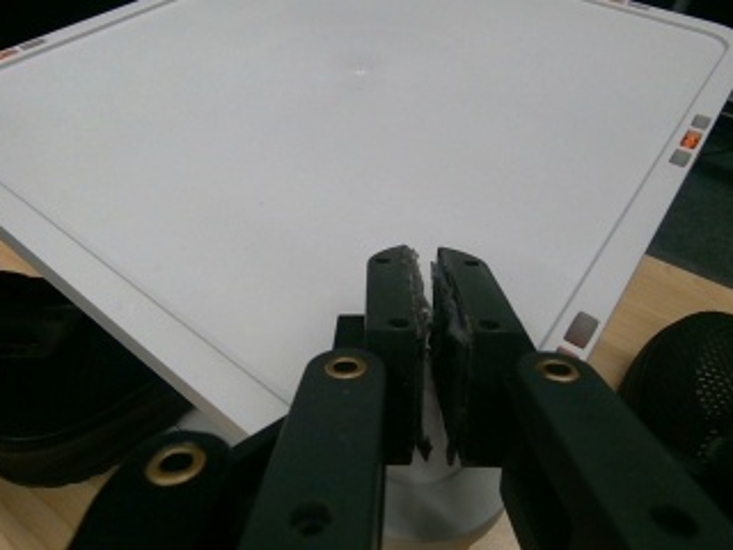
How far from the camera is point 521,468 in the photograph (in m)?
0.072

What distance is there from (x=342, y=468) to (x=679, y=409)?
0.780 ft

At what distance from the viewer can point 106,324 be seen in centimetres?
11.9

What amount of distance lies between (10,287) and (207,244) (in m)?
0.105

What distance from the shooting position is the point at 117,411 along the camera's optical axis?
22.9 cm

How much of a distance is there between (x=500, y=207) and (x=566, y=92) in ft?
0.242

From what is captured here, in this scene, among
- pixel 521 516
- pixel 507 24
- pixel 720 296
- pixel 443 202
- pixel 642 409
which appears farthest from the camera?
pixel 720 296

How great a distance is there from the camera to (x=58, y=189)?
150 millimetres

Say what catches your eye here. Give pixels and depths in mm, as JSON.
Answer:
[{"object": "top plate", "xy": [276, 127], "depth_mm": 172}]

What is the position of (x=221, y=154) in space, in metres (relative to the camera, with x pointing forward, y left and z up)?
(0.162, 0.047, 0.039)

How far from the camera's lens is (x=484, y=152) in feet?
0.530

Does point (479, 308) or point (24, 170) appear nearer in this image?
point (479, 308)

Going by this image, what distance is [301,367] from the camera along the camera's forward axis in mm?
109

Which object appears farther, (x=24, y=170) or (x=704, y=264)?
(x=704, y=264)

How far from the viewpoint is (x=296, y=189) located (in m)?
0.150

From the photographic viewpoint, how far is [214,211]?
0.470ft

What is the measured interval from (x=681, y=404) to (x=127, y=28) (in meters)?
0.309

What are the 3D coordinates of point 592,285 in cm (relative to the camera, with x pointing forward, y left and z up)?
(11.9, -5.5, -0.3)
